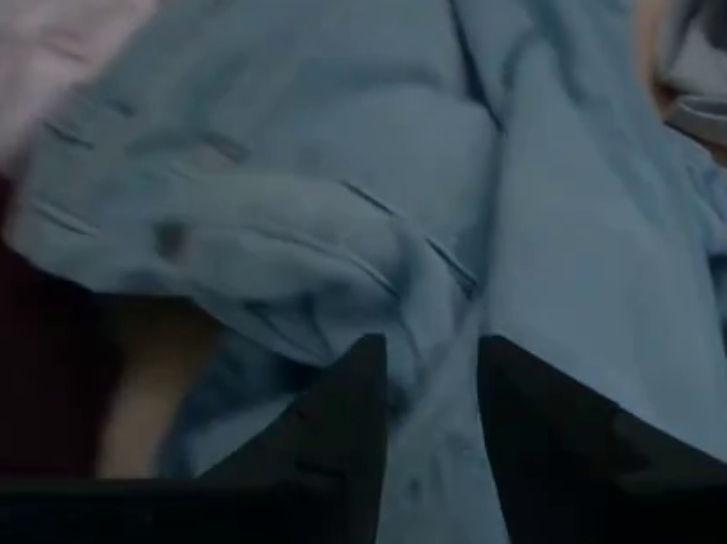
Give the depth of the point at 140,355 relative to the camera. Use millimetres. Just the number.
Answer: 209
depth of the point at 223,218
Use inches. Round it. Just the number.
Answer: 6
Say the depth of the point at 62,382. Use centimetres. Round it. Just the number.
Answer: 18
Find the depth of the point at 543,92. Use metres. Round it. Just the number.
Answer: 0.22
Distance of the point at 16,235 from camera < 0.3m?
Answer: yes
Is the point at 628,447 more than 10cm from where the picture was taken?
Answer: no
